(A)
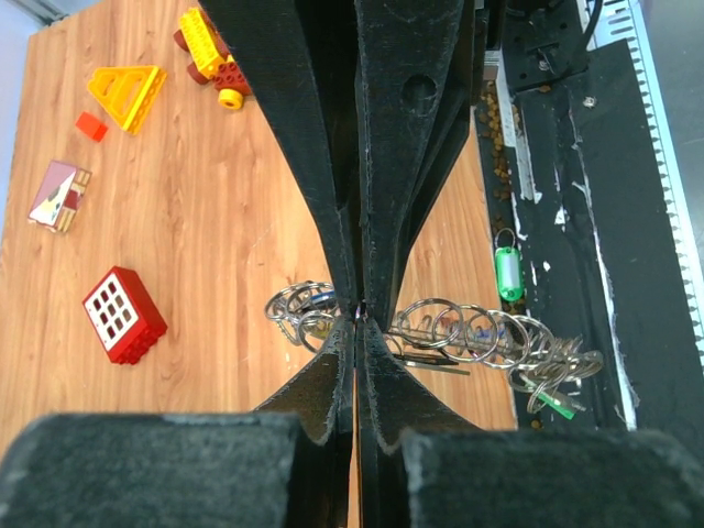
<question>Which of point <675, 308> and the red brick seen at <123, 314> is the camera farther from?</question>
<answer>It would be the red brick seen at <123, 314>.</answer>
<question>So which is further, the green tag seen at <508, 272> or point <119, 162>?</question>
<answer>Looks like point <119, 162>.</answer>
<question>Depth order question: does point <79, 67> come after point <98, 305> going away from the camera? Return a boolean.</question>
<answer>True</answer>
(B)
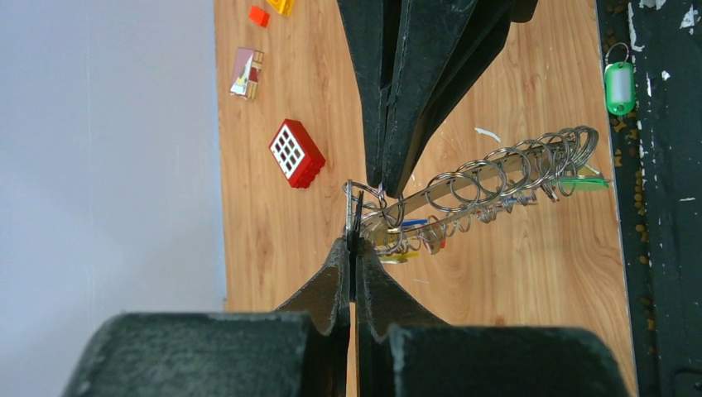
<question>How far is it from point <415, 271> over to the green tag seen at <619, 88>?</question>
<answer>Roughly 29 centimeters.</answer>
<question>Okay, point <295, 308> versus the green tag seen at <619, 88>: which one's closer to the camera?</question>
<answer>Point <295, 308>.</answer>
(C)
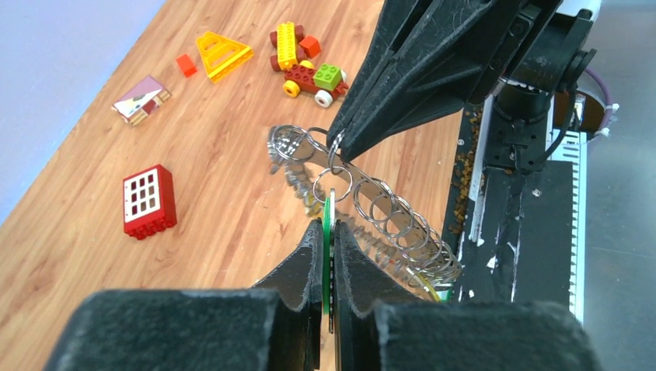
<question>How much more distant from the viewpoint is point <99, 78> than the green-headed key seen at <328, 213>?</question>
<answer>Roughly 56 centimeters farther from the camera.</answer>
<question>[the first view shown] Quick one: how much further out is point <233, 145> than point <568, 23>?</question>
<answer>by 14 centimeters</answer>
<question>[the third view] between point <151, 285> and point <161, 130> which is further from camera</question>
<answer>Probably point <161, 130>.</answer>
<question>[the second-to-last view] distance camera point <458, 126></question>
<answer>It's roughly 42 centimeters from the lens.</answer>
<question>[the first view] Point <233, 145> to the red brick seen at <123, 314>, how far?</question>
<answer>The distance is about 23 centimeters.</answer>
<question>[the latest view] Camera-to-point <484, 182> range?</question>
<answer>Roughly 43 centimeters.</answer>
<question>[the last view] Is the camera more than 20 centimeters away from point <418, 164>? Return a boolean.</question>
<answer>True</answer>
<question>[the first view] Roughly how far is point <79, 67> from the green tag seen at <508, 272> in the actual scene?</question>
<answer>About 71 centimeters.</answer>
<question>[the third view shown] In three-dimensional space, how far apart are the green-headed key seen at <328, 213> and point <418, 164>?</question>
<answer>Close to 35 centimeters.</answer>
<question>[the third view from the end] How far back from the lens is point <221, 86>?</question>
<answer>Approximately 56 centimeters.</answer>
